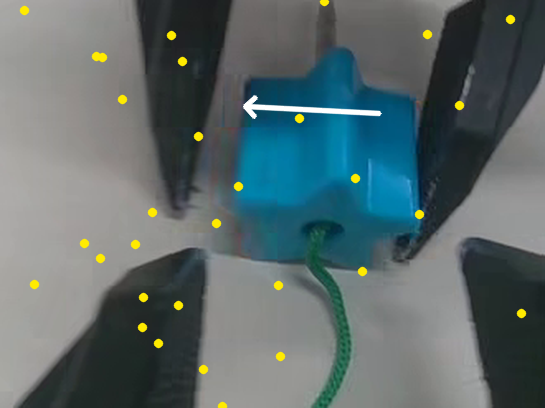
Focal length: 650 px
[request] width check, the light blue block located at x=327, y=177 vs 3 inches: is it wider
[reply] Nope
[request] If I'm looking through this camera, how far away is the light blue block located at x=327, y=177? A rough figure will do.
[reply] Its depth is about 4 inches.
